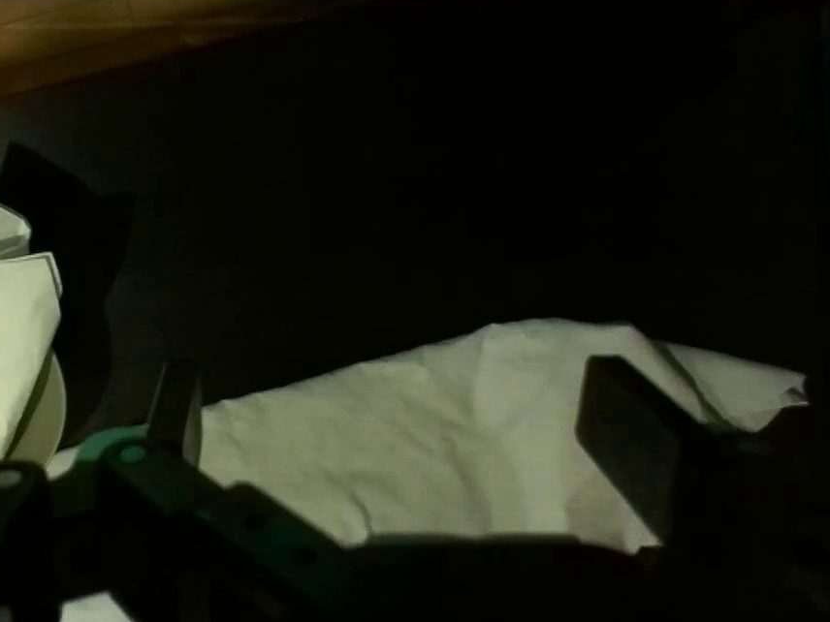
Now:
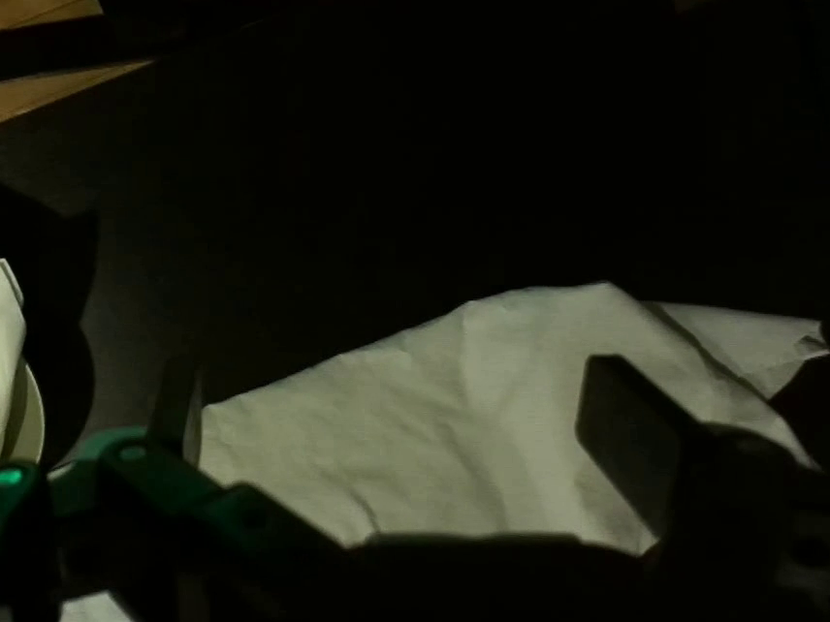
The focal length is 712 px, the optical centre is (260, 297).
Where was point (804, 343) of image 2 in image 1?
[789, 394]
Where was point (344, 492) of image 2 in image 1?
[345, 495]
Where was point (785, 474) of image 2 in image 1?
on the gripper
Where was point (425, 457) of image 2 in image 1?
[425, 468]
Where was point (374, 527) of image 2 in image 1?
[369, 530]
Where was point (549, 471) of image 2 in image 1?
[540, 492]
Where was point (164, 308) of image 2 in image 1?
[190, 300]
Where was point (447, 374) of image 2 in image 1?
[459, 391]
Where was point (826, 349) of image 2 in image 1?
[805, 400]
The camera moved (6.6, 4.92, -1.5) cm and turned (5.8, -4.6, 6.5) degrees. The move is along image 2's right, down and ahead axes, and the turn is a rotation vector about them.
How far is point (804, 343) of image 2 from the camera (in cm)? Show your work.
Same point in image 1: (789, 394)
Lens distortion: small
Corrected for the turn = (789, 394) rotated by (-5.8, 4.6, -6.5) degrees = (906, 408)
Shift in x = 906 − 804 = 102 px
Pixels from centre = 906 − 260 = 646 px
Depth = (focal length × move right − pixels from centre × move ahead) ÷ shift = (712 × 6.6 − 646 × (-1.5)) ÷ 102 = (4699.2 − (-969)) ÷ 102 = 5668.2 ÷ 102 = 55.6 cm
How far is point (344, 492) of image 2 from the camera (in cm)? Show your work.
Same point in image 1: (345, 495)
Lens distortion: small
Corrected for the turn = (345, 495) rotated by (-5.8, 4.6, -6.5) degrees = (435, 564)
Shift in x = 435 − 344 = 91 px
Pixels from centre = 435 − 260 = 175 px
Depth = (focal length × move right − pixels from centre × move ahead) ÷ shift = (712 × 6.6 − 175 × (-1.5)) ÷ 91 = (4699.2 − (-262.5)) ÷ 91 = 4961.7 ÷ 91 = 54.5 cm
